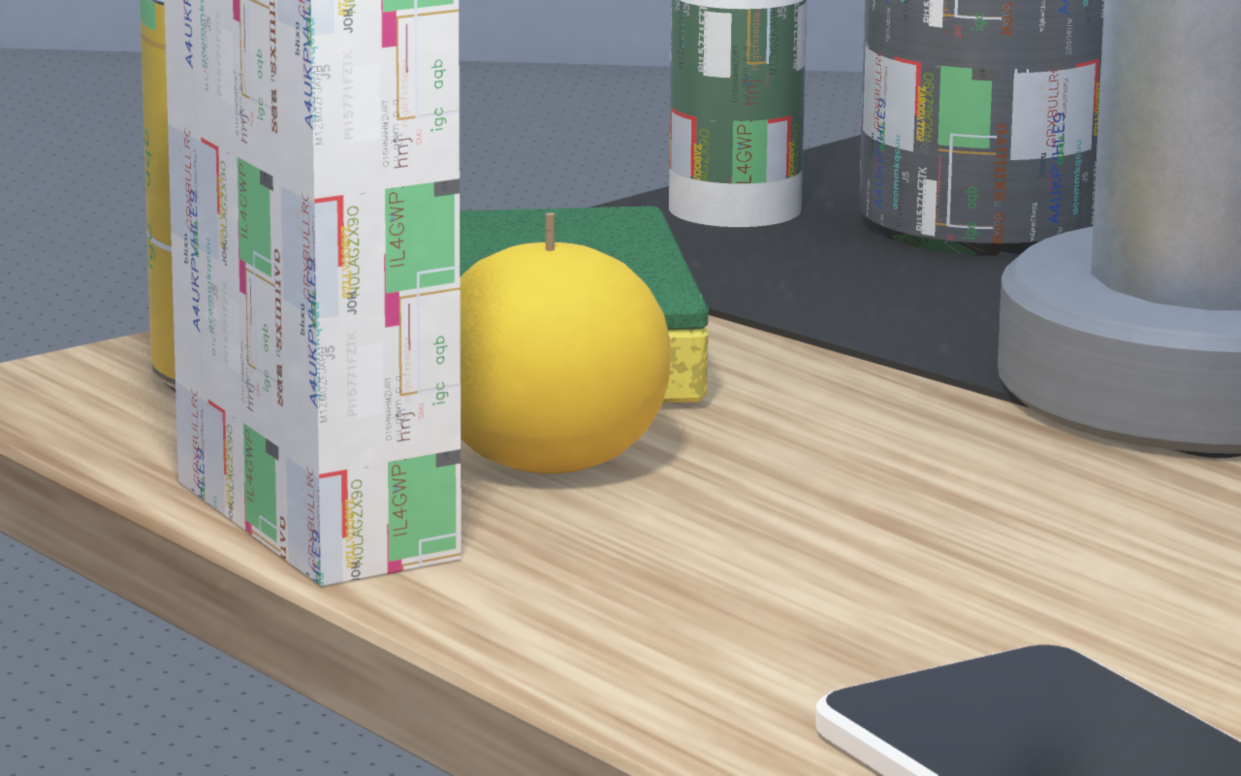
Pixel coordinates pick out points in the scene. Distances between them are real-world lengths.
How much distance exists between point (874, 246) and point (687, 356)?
178 millimetres

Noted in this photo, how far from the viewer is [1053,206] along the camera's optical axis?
4.073ft

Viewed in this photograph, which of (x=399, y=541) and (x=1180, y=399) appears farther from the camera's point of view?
(x=1180, y=399)

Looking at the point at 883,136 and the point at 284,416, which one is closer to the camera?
the point at 284,416

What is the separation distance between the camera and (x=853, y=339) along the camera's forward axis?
1161 mm

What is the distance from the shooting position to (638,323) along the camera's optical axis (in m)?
1.027

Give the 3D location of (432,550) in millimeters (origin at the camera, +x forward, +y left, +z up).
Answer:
(979, 48, -42)

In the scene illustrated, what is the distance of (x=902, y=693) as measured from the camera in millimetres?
883

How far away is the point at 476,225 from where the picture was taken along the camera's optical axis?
1174 millimetres

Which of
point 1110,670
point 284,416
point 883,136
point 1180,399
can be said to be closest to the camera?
point 1110,670

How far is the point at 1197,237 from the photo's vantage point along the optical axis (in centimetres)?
106.8

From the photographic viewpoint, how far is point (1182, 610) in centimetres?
95.6

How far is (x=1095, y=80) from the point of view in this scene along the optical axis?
4.064 feet

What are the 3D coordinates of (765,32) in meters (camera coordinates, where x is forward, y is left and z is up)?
(1.258, -0.048, 0.117)

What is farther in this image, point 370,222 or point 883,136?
point 883,136

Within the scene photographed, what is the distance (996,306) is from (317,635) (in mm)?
320

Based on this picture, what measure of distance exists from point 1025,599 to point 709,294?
26.6cm

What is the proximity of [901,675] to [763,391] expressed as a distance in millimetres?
237

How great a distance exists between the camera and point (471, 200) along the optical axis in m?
3.857

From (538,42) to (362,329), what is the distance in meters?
3.488

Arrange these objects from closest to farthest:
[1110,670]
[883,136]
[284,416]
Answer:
[1110,670], [284,416], [883,136]

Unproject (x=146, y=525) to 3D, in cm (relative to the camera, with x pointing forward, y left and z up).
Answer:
(101.2, 12.6, -3.6)

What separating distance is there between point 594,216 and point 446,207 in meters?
0.234
